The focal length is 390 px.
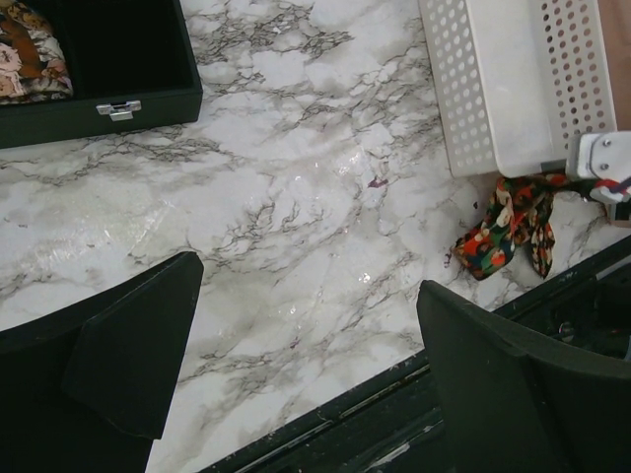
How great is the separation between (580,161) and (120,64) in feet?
1.338

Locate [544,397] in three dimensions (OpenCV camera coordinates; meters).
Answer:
(0.042, 0.029, 0.071)

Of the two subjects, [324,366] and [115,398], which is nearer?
[115,398]

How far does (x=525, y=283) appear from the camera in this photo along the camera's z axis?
53.0 centimetres

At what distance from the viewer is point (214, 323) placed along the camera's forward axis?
0.382 metres

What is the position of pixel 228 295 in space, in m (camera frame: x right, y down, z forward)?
(-0.090, 0.054, 0.387)

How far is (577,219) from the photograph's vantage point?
0.570m

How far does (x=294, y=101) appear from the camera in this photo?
0.417m

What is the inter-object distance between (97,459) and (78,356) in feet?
0.096

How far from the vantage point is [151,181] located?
0.364 m

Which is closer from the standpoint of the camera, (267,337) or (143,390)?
(143,390)

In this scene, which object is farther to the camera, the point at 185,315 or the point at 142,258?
the point at 142,258

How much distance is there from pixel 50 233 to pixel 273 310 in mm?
215

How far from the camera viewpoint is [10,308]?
12.70 inches

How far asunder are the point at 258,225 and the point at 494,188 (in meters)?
0.322

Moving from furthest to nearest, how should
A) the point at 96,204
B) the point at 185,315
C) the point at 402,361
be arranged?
the point at 402,361, the point at 96,204, the point at 185,315

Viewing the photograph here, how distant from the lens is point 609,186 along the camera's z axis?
0.346 meters

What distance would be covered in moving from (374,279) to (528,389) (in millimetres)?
371

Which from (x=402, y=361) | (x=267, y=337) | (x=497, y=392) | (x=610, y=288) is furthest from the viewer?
(x=610, y=288)

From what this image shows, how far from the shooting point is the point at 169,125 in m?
0.370

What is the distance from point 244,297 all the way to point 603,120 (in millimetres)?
500

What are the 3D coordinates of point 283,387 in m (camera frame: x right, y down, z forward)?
(-0.037, 0.154, 0.405)

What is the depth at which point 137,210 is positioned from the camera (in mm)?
359
